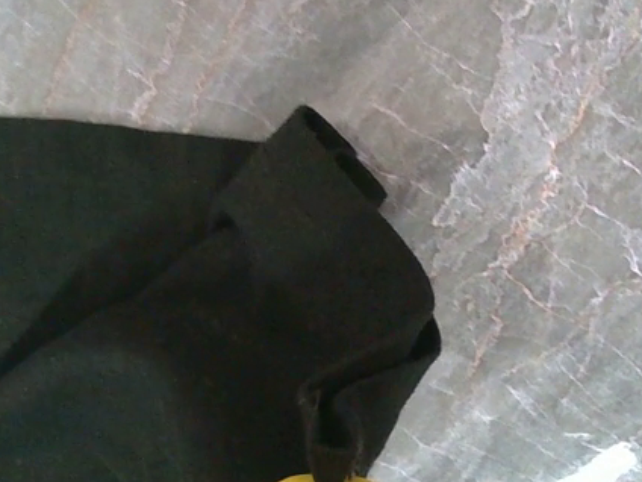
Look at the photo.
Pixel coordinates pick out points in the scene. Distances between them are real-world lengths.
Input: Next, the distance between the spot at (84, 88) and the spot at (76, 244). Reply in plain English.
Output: A straight line from the spot at (84, 88) to the spot at (76, 244) would be 5.2 centimeters long.
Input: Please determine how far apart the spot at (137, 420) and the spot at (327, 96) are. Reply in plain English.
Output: In the real scene, the spot at (137, 420) and the spot at (327, 96) are separated by 11.7 centimeters, point to point.
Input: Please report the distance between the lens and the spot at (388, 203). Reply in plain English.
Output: The range from the camera to the spot at (388, 203) is 18.1 centimeters.
